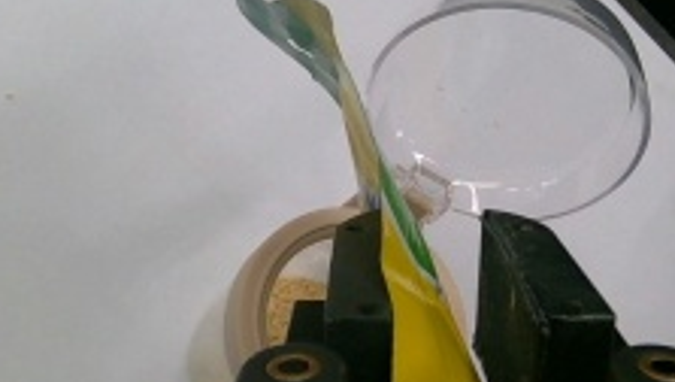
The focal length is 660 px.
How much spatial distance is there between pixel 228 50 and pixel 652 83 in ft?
0.93

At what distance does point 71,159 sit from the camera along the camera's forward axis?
288 millimetres

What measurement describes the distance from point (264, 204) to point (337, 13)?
0.397 ft

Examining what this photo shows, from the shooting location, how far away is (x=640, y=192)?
39.9 cm

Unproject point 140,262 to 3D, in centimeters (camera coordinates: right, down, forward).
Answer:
(-8.3, 3.1, 28.2)

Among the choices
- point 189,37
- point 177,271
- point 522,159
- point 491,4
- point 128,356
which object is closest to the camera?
point 491,4

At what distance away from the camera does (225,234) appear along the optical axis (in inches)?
11.81

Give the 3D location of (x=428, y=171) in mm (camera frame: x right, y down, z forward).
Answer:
(30, -6, 214)

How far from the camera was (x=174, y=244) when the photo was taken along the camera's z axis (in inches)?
11.42

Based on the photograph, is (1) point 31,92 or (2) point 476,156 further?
(1) point 31,92

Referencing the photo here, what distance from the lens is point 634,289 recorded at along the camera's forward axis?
1.215 ft

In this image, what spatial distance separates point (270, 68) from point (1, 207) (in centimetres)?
14.0

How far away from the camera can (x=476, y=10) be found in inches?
6.59

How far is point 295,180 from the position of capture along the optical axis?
1.056 ft

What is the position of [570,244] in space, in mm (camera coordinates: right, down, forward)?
(133, 30, 365)

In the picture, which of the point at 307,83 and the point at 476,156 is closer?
the point at 476,156

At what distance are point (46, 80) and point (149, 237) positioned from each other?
0.08 m

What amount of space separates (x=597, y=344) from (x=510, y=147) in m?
0.14

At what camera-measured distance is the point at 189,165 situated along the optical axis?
30.6 centimetres

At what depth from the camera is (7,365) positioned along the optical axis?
0.25m

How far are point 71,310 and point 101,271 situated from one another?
2.0 centimetres

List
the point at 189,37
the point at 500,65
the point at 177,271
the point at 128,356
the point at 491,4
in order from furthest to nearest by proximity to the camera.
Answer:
the point at 189,37, the point at 177,271, the point at 128,356, the point at 500,65, the point at 491,4

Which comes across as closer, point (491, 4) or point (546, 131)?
point (491, 4)
